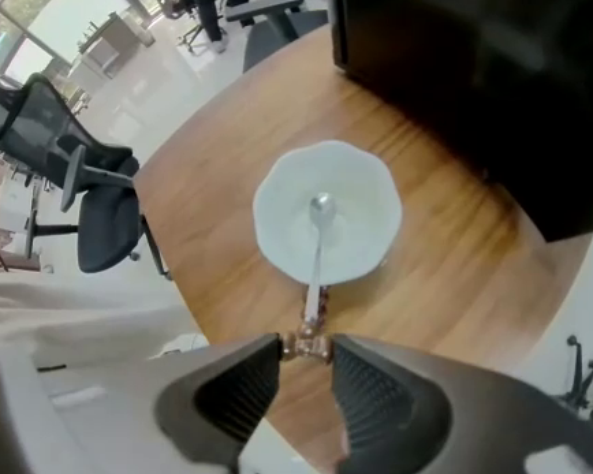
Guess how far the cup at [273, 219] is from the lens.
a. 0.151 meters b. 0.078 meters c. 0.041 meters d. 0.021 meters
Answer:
a
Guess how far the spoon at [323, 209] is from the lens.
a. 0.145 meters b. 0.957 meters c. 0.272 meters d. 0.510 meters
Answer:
a
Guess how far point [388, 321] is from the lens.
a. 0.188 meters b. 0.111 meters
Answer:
a
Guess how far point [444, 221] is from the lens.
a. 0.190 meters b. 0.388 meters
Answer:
a
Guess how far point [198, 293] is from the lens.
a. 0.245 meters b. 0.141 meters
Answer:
a
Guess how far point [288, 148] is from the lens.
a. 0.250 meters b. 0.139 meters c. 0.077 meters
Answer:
a
